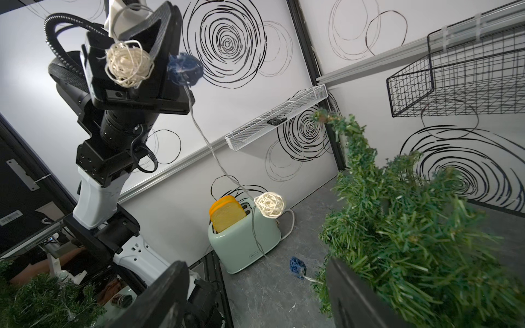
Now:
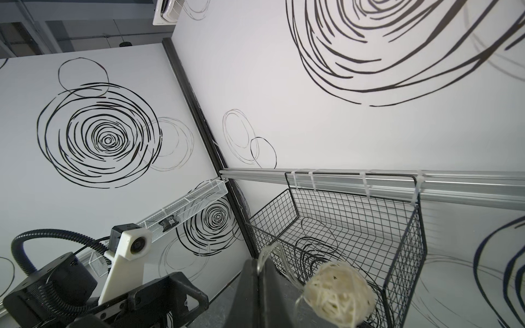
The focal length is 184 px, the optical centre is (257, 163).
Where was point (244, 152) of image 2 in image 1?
[353, 45]
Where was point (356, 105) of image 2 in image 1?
out of view
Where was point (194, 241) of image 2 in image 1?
[291, 146]
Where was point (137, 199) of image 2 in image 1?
[249, 101]
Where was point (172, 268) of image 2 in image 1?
[275, 165]
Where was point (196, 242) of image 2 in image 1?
[293, 147]
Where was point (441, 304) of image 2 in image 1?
out of view
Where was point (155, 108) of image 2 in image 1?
[261, 11]
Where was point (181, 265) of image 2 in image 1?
[281, 164]
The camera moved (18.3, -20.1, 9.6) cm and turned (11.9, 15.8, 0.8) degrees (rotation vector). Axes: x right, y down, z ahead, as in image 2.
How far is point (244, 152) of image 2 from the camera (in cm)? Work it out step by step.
Match in image 1: (353, 45)
Lens distortion: small, but non-square pixels can throw off triangulation
Depth ≈ 66.7 cm
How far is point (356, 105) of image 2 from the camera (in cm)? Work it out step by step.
Match in image 1: out of view, so can't triangulate
Depth ≈ 31.3 cm
